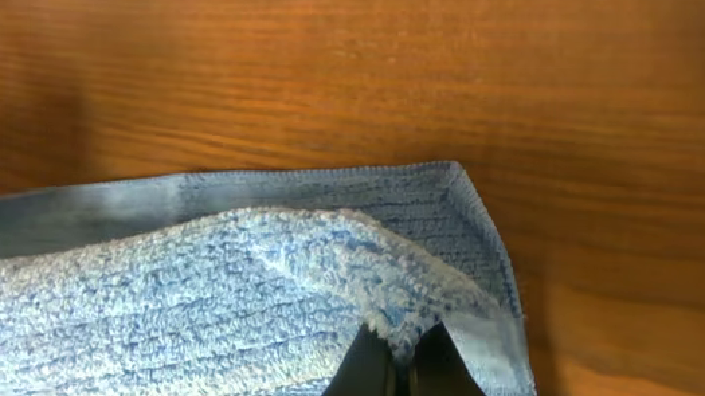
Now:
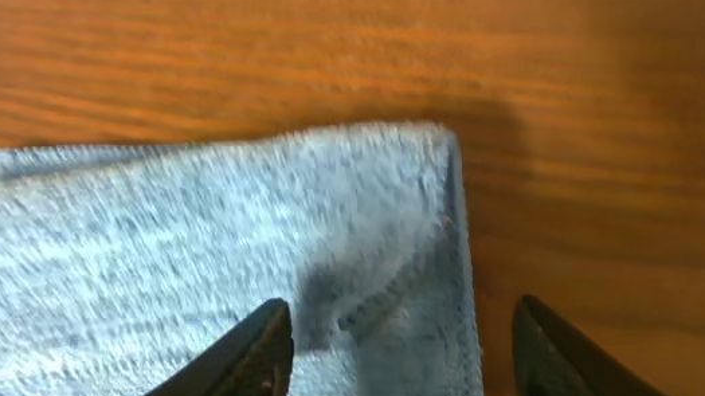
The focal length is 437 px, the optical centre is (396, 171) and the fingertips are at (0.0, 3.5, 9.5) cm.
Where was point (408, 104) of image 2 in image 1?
[472, 140]
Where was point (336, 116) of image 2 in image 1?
[419, 149]
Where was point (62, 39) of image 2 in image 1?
[214, 93]
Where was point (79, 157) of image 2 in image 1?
[233, 179]
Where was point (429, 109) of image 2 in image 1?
[487, 144]
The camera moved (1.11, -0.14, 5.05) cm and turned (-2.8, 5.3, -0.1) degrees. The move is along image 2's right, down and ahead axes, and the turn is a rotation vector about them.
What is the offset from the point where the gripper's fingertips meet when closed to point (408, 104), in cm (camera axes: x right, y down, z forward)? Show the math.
In image 1: (472, 140)
Lens distortion: small
Corrected for the turn = (472, 140) rotated by (2.8, -5.3, 0.1) degrees = (431, 119)
Disparity in x = 431 − 408 = 23 px
Pixels from centre = 431 − 396 = 35 px
Depth = (focal length × move right − pixels from centre × move ahead) ÷ disparity = (437 × 1.11 − 35 × 5.05) ÷ 23 = (485.07 − 176.75) ÷ 23 = 308.32 ÷ 23 = 13.4 cm
Right of the camera = (x − centre x) × depth ÷ focal length = (408 − 396) × 13.4 ÷ 437 = 0.4 cm
Down from the camera = (y − centre y) × depth ÷ focal length = (104 − 171) × 13.4 ÷ 437 = -2.1 cm
Offset = (right, down, depth) − fingertips = (0.4, -2.1, 13.4) − (0.0, 3.5, 9.5) = (0.4, -5.6, 3.9) cm
Between the fingers? no
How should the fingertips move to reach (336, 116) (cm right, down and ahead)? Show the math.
In image 1: (419, 149)
Lens distortion: small
Corrected for the turn = (419, 149) rotated by (2.8, -5.3, 0.1) degrees = (379, 128)
Disparity in x = 379 − 336 = 43 px
Pixels from centre = 379 − 396 = -17 px
Depth = (focal length × move right − pixels from centre × move ahead) ÷ disparity = (437 × 1.11 − (-17) × 5.05) ÷ 43 = (485.07 − (-85.85)) ÷ 43 = 570.92 ÷ 43 = 13.3 cm
Right of the camera = (x − centre x) × depth ÷ focal length = (336 − 396) × 13.3 ÷ 437 = -1.8 cm
Down from the camera = (y − centre y) × depth ÷ focal length = (116 − 171) × 13.3 ÷ 437 = -1.7 cm
Offset = (right, down, depth) − fingertips = (-1.8, -1.7, 13.3) − (0.0, 3.5, 9.5) = (-1.8, -5.2, 3.8) cm
Between the fingers? no
